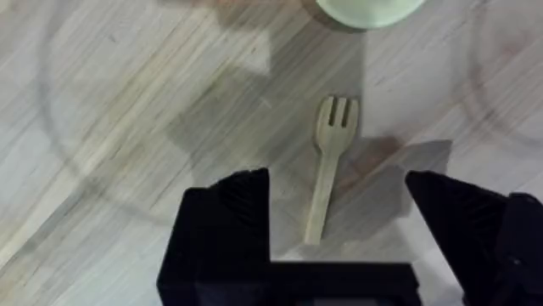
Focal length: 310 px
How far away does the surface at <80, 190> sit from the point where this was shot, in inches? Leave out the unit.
8.4

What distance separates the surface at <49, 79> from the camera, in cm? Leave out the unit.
18.7

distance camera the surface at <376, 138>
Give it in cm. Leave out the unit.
21.2

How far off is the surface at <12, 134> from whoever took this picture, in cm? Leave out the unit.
19.8

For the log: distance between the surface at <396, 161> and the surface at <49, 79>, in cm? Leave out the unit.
23.1

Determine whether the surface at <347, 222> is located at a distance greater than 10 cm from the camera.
yes

